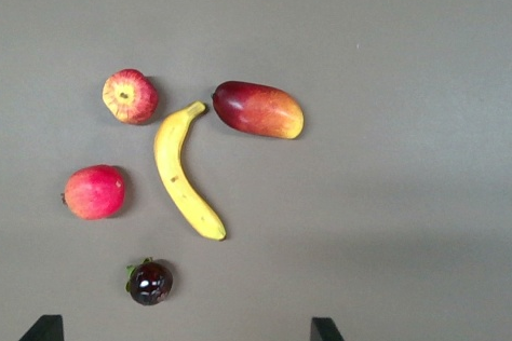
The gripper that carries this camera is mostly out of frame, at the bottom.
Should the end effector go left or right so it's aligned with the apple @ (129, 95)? left
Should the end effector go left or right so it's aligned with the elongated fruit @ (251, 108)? right
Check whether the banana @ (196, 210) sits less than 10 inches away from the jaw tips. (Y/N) N.
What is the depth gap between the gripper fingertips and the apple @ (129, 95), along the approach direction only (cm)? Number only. 38.0
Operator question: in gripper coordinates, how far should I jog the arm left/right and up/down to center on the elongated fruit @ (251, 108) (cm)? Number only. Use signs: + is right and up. 5.7, 12.0
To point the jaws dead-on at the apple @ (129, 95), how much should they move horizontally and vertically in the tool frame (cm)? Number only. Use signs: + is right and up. -9.7, 13.7
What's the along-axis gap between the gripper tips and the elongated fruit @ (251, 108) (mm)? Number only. 372
